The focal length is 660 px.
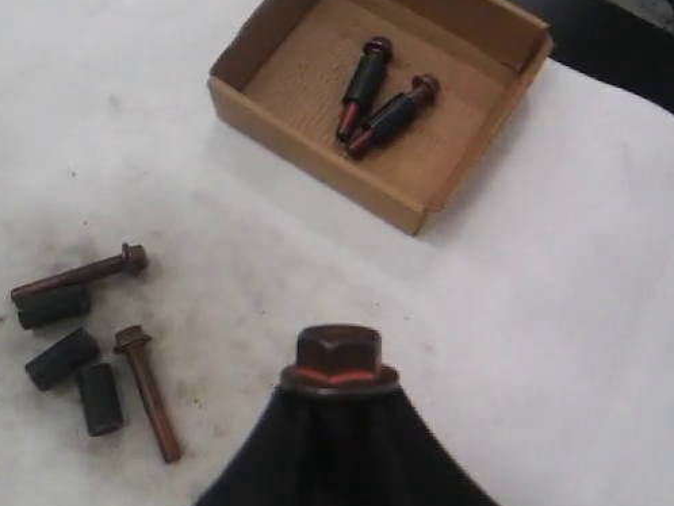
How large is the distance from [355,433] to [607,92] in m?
0.41

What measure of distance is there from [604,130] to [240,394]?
11.32 inches

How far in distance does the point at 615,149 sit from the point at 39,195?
0.36 metres

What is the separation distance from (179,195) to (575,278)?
24.6 cm

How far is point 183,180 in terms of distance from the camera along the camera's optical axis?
40.9 centimetres

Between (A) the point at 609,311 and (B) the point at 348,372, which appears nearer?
(B) the point at 348,372

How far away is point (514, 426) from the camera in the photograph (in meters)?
0.37

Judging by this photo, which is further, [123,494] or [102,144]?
[102,144]

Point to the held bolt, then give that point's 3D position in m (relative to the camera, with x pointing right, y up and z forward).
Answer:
(339,355), at (0.000, -0.017, 0.111)

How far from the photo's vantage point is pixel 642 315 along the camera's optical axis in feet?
1.30

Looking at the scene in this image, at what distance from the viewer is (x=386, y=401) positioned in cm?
10.7

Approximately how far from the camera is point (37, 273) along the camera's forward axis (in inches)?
15.09

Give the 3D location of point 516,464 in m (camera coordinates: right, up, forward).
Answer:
(0.097, -0.115, 0.364)

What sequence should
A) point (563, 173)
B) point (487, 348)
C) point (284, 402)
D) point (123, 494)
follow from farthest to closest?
point (563, 173) → point (487, 348) → point (123, 494) → point (284, 402)

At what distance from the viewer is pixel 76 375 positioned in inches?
14.24

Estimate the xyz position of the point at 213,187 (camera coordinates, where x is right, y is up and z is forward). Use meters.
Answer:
(-0.076, 0.040, 0.409)

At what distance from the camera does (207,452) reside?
0.36 meters

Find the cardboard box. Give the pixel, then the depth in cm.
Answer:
(311,156), 38.9 cm

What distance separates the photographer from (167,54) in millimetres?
439
